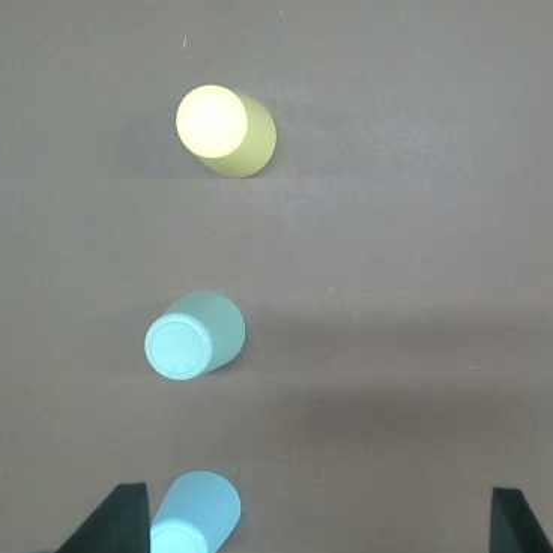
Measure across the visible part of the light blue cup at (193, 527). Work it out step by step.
True span ≈ 6.6 cm
Edges: (160, 505), (221, 546)
Apparent span = √((221 - 160)² + (546 - 505)²) = 73 px
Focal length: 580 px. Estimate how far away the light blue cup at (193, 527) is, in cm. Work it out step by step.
Depth = focal length · true span / apparent span = 580 · 6.6 / 73 = 52.4 cm
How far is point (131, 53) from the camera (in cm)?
52.9
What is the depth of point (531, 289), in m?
0.55
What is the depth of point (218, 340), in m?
0.49
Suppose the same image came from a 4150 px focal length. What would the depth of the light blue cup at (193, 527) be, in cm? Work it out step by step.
Depth = focal length · true span / apparent span = 4150 · 6.6 / 73 = 375.2 cm
